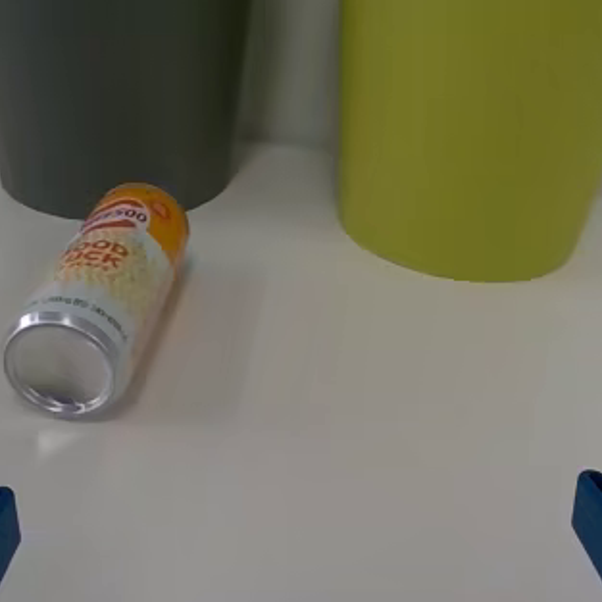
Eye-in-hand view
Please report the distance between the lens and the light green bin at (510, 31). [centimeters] 35.8 cm
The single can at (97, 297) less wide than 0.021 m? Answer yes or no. no
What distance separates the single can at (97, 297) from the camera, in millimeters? 307 mm
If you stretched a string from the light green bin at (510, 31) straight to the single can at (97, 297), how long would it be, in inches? 9.0 in
